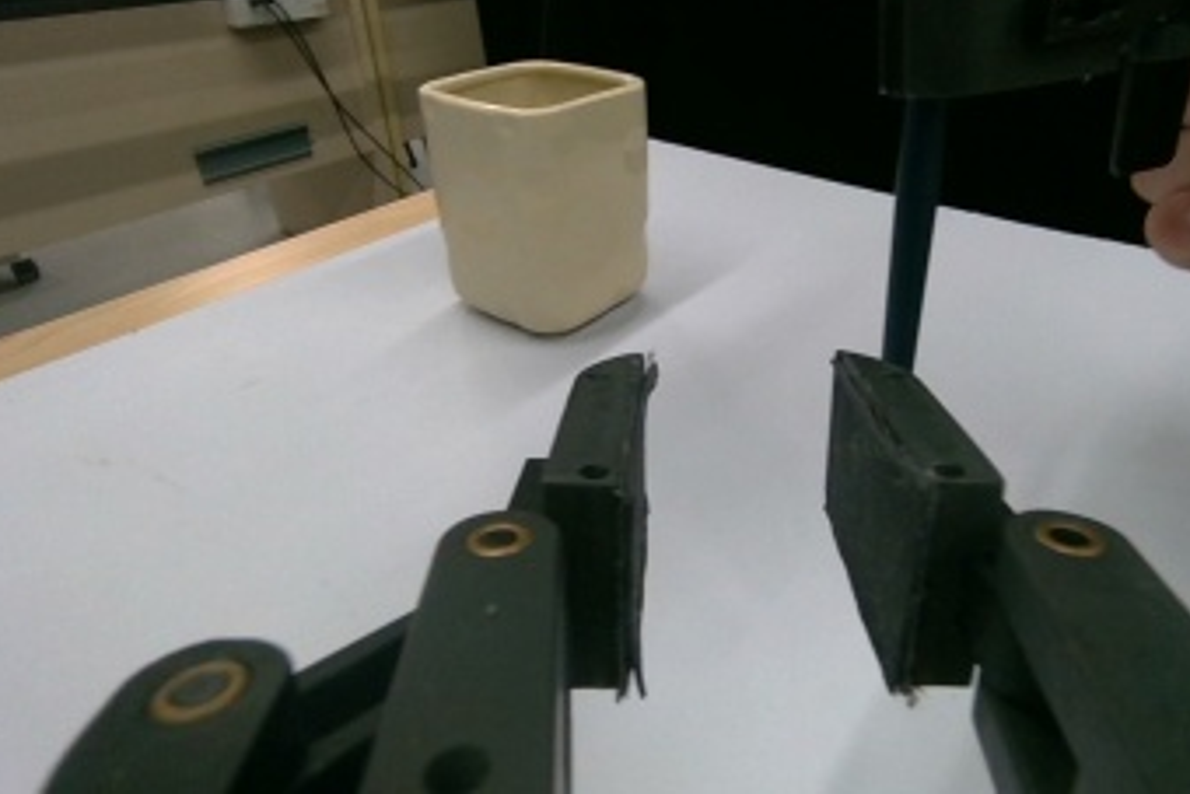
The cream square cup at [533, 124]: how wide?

roughly 9.6 centimetres

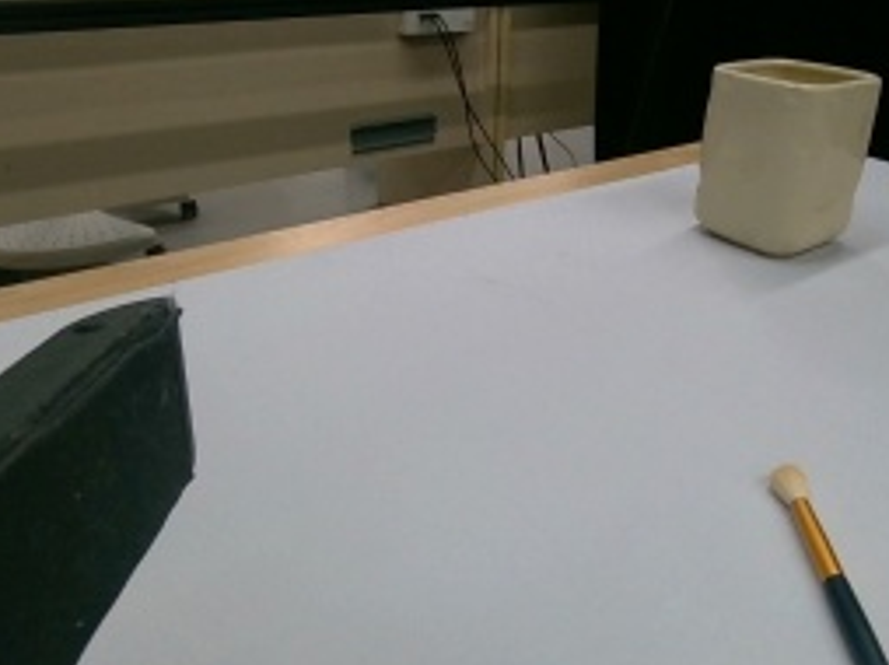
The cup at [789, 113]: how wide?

roughly 9.8 centimetres

